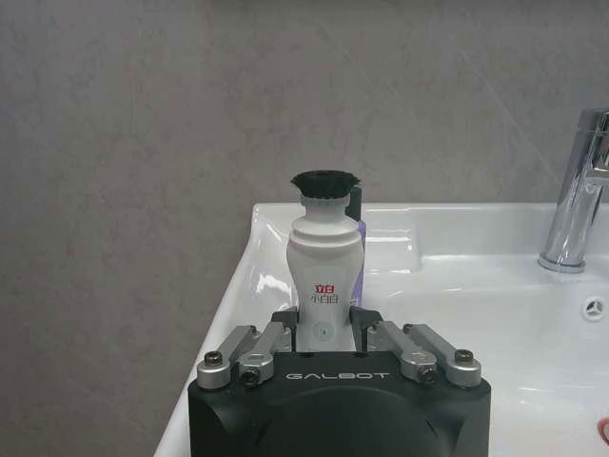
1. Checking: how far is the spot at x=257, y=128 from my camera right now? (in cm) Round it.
Approx. 46 centimeters.
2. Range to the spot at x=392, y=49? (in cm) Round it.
Approx. 43 centimeters.
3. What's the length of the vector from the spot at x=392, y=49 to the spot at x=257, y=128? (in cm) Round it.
Approx. 18 centimeters.
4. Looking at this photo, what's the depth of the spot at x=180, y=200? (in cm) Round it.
Approx. 49 centimeters.
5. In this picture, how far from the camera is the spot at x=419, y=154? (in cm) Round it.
Approx. 47 centimeters.
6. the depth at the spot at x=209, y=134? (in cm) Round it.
Approx. 46 centimeters.
